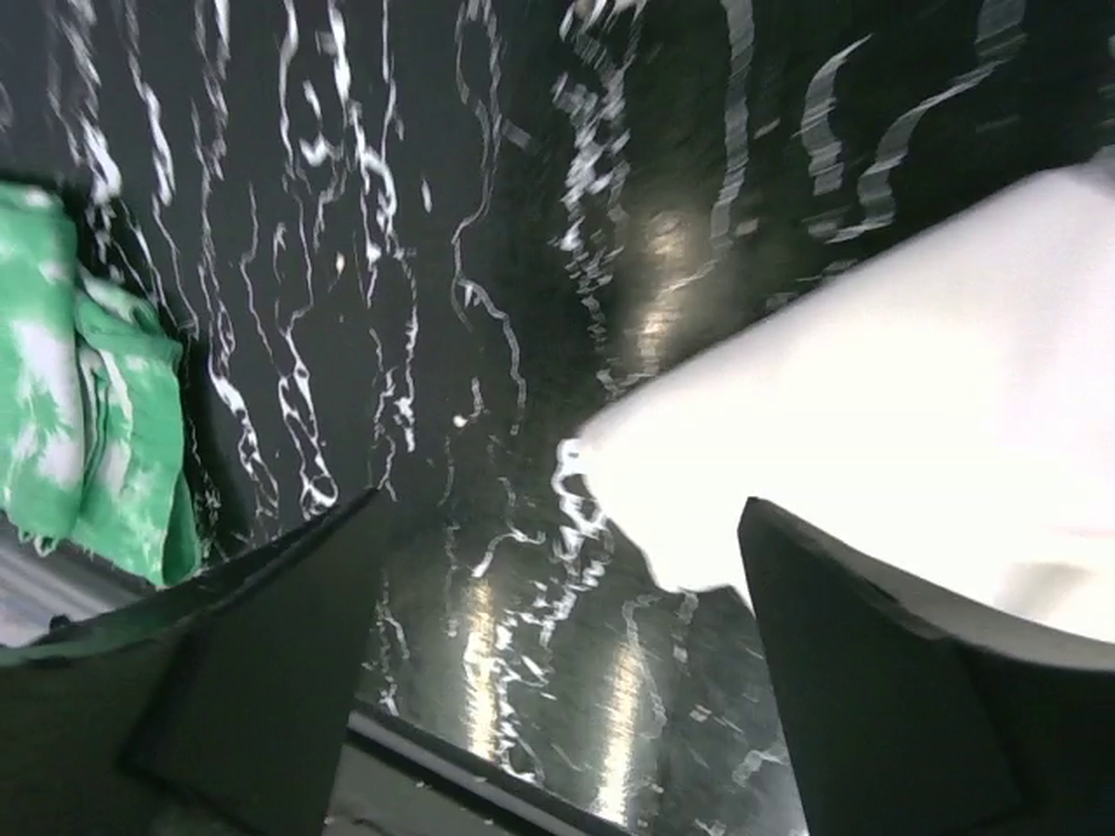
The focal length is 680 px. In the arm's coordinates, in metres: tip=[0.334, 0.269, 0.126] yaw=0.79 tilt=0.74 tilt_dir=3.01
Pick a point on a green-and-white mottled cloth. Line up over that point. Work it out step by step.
Green-and-white mottled cloth: at (91, 408)
Spot straight below the gripper: (702, 405)
Gap right in the image: about -0.369 m
Gap up in the image: about -0.046 m
Image right, in the arm's axes = (cos(yaw), sin(yaw)) = (cos(0.79), sin(0.79)) = (0.704, 0.710)
Image up, in the arm's axes = (-sin(yaw), cos(yaw)) = (-0.710, 0.704)
Move = gap right * image right + gap up * image up = -0.369 * (0.704, 0.710) + (-0.046) * (-0.710, 0.704) = (-0.227, -0.294) m
Target = tip + move = (0.334, 0.269) + (-0.227, -0.294) = (0.107, -0.025) m
Length of the move = sqrt((-0.227)^2 + (-0.294)^2) = 0.371 m
Already lined up (within 0.02 m)? 0.371 >= 0.02, so no
